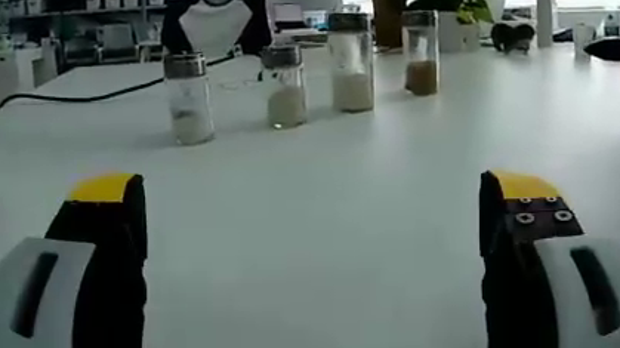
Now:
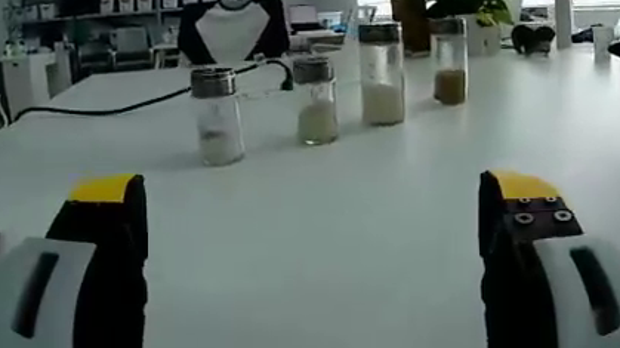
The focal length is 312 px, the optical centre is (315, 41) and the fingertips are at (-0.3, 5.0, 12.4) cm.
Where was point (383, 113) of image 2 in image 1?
[355, 101]
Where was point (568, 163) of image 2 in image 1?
[551, 159]
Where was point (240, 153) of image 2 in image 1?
[210, 133]
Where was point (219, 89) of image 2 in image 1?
[190, 70]
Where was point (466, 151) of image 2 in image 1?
[443, 143]
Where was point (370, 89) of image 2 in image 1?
[342, 78]
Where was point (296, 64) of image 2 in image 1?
[267, 51]
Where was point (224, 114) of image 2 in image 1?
[194, 95]
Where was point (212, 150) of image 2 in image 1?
[183, 129]
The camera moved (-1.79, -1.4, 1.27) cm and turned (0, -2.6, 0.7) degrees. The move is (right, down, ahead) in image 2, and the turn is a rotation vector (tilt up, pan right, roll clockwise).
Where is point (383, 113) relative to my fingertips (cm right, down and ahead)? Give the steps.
Same point in image 1: (355, 101)
Lens distortion: too large to triangulate
Depth by eye ≈ 36.1 cm
Right of the camera ≈ 8.3 cm
Down from the camera ≈ 8.7 cm
From the fingertips = (right, down, depth) - fingertips = (8.3, 8.7, 36.1) - (-0.3, 5.0, 12.4) = (8.6, 3.7, 23.7) cm
Between the fingers? no
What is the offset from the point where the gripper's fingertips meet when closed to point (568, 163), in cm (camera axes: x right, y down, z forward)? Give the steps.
Same point in image 1: (551, 159)
Lens distortion: too large to triangulate
Depth by eye ≈ 18.7 cm
Right of the camera ≈ 22.1 cm
Down from the camera ≈ 10.6 cm
From the fingertips = (right, down, depth) - fingertips = (22.1, 10.6, 18.7) - (-0.3, 5.0, 12.4) = (22.4, 5.6, 6.3) cm
Between the fingers? no
